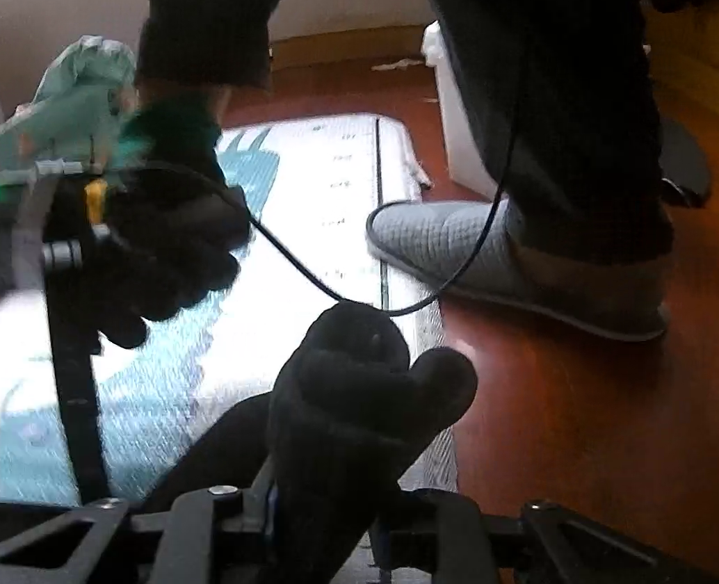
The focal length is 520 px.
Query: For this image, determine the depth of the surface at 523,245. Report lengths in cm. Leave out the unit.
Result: 33.8
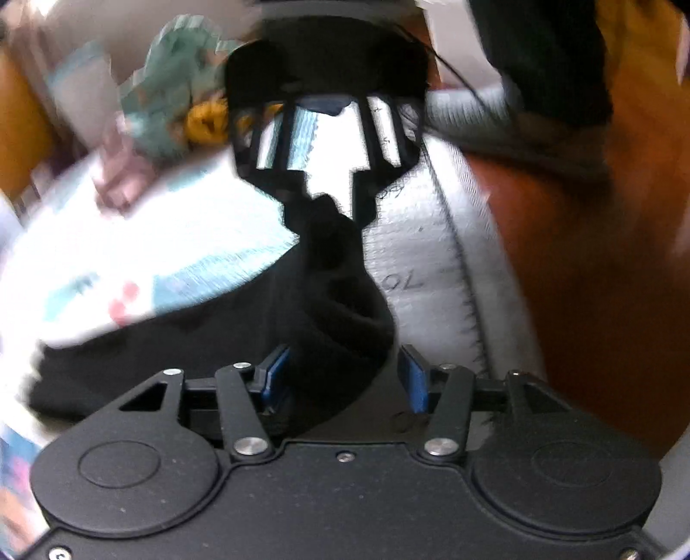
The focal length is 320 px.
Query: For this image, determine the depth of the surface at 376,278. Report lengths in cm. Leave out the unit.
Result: 23.3
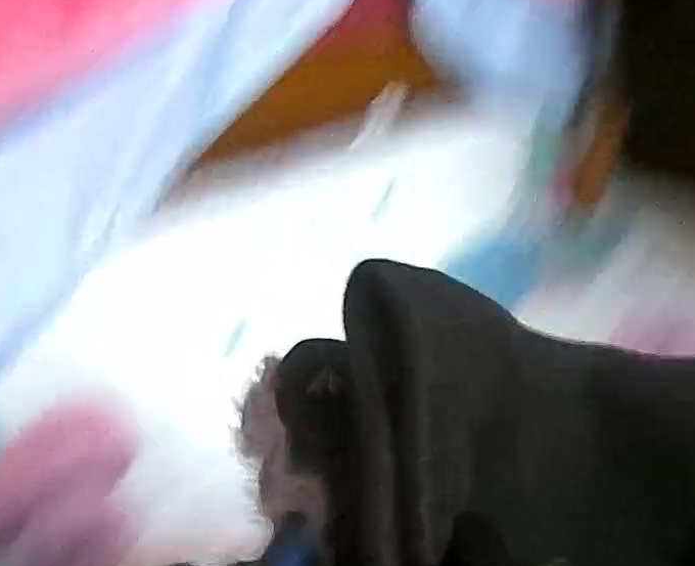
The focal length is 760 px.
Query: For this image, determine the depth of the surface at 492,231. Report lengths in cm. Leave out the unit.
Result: 82.5
